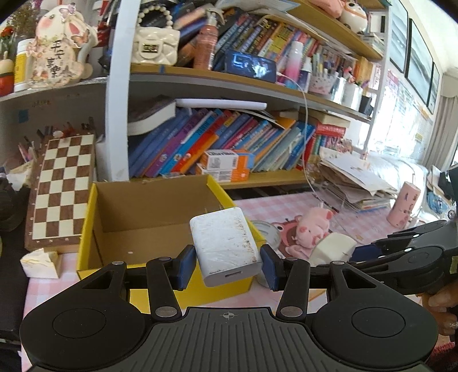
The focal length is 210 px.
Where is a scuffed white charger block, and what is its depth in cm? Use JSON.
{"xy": [226, 245], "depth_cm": 14.0}
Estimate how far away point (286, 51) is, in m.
0.518
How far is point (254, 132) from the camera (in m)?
0.615
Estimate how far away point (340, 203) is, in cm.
69.3
